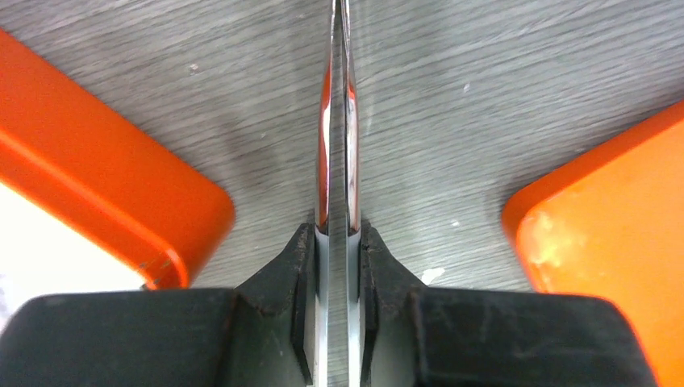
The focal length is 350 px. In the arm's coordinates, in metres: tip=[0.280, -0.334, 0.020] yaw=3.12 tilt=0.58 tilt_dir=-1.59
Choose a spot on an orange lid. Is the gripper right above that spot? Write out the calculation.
Orange lid: pixel (84, 164)
Spot straight below the gripper: (336, 236)
Error right in the picture: about -0.073 m
Error up in the picture: about 0.039 m
Picture right, in the arm's axes = (cos(yaw), sin(yaw)) = (cos(3.12), sin(3.12)) = (-1.000, 0.022)
Picture up, in the arm's axes = (-sin(yaw), cos(yaw)) = (-0.022, -1.000)
Move = error right * picture right + error up * picture up = -0.073 * (-1.000, 0.022) + 0.039 * (-0.022, -1.000) = (0.072, -0.041) m
Target = tip + move = (0.280, -0.334) + (0.072, -0.041) = (0.352, -0.375) m
Distance to move = sqrt(0.072^2 + (-0.041)^2) = 0.083 m
Lined up (within 0.02 m)? 0.083 >= 0.02, so no
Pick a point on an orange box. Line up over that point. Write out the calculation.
Orange box: pixel (592, 221)
Spot straight below the gripper: (336, 236)
Error right in the picture: about 0.108 m
Error up in the picture: about 0.007 m
Picture right, in the arm's axes = (cos(yaw), sin(yaw)) = (cos(3.12), sin(3.12)) = (-1.000, 0.022)
Picture up, in the arm's axes = (-sin(yaw), cos(yaw)) = (-0.022, -1.000)
Move = error right * picture right + error up * picture up = 0.108 * (-1.000, 0.022) + 0.007 * (-0.022, -1.000) = (-0.108, -0.005) m
Target = tip + move = (0.280, -0.334) + (-0.108, -0.005) = (0.172, -0.339) m
Distance to move = sqrt((-0.108)^2 + (-0.005)^2) = 0.108 m
Lined up to begin with (within 0.02 m)? 0.108 >= 0.02, so no
